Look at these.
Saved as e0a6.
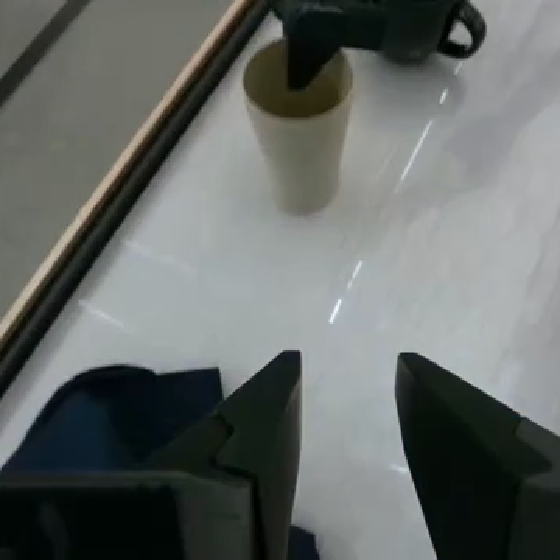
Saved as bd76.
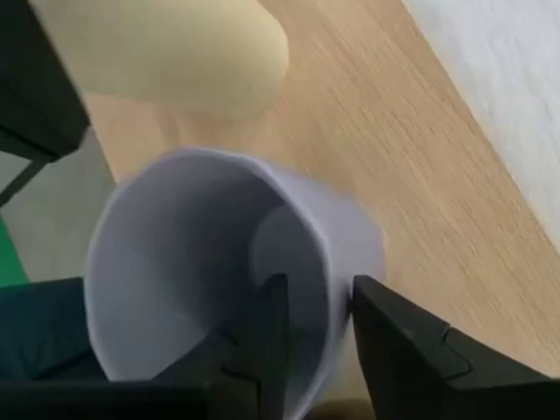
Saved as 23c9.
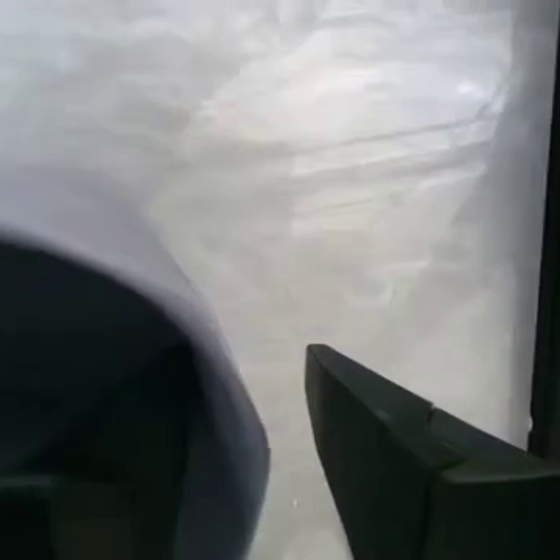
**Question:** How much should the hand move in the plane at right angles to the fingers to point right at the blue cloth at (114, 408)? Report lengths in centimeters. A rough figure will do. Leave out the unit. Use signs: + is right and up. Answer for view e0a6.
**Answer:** [-15, -15]

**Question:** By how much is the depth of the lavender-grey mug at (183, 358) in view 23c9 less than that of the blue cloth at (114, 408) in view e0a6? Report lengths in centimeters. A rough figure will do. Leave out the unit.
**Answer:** 27

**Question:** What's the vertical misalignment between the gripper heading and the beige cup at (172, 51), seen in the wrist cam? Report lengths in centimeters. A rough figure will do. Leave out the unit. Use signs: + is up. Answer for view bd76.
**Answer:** 6

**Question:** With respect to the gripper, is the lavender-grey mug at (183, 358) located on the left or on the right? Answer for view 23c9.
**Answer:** left

